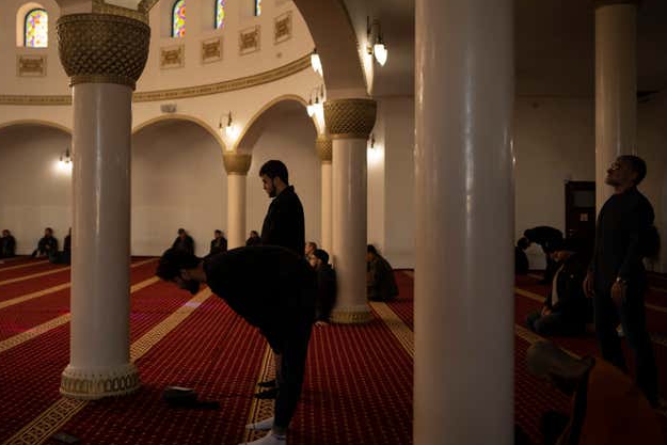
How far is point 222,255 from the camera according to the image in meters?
2.65

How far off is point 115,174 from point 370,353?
2377 mm

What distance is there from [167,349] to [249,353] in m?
0.72

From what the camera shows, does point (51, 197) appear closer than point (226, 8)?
No

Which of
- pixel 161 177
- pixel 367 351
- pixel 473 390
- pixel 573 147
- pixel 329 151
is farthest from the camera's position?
pixel 161 177

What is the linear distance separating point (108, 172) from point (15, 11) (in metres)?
12.5

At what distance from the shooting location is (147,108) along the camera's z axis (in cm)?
1340

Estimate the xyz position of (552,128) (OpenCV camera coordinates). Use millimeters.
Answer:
(4267, -1832, 12406)

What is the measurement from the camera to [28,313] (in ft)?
22.9

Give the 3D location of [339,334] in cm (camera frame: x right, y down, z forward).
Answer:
(6, 103, 584)

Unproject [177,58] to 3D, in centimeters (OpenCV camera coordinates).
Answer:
(-323, -341, 1319)

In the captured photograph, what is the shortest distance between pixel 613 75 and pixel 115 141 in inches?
159

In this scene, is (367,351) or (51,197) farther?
(51,197)

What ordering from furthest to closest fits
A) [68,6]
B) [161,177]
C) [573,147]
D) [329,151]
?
[161,177]
[573,147]
[329,151]
[68,6]

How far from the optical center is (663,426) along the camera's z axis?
3176 millimetres

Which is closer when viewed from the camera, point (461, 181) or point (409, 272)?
point (461, 181)

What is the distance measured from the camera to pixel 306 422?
10.9 feet

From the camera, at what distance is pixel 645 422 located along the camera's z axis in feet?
5.90

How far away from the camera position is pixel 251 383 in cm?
407

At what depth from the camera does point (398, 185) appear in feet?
39.5

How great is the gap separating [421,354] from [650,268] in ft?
38.6

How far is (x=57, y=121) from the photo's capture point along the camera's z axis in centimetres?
1385

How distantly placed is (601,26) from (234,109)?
8.10 m
